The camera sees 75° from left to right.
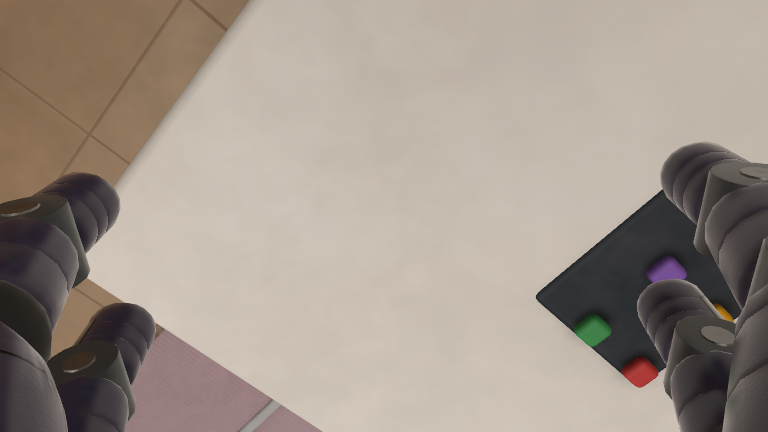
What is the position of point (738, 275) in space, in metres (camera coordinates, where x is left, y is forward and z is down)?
(-0.064, 0.091, 0.011)

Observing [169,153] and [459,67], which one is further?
[169,153]

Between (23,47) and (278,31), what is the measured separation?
1055 mm

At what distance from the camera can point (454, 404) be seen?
1.864 ft

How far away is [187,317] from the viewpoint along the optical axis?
0.524m

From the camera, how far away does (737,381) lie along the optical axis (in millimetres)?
64

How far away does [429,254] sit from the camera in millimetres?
492

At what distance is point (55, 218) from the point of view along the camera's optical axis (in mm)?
114

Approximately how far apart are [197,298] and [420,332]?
234 mm

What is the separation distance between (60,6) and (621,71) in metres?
1.186

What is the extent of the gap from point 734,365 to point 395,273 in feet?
1.429

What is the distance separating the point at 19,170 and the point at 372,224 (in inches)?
47.01

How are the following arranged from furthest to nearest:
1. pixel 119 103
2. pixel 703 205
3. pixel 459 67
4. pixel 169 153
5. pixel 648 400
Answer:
pixel 119 103
pixel 648 400
pixel 169 153
pixel 459 67
pixel 703 205

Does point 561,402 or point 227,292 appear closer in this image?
point 227,292

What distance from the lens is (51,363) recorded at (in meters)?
0.133

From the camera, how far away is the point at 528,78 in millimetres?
424

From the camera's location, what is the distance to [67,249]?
0.362 feet

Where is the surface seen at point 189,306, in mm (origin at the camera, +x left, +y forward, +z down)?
(202, 519, 94)

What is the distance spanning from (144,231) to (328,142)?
203 millimetres

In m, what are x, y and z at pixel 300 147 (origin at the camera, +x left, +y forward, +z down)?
(0.075, 0.450, -0.062)

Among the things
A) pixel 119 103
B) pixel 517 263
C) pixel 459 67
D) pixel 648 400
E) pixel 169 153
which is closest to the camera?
pixel 459 67

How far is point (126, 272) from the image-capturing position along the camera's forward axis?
50.3 centimetres

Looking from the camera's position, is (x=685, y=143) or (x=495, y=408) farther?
(x=495, y=408)
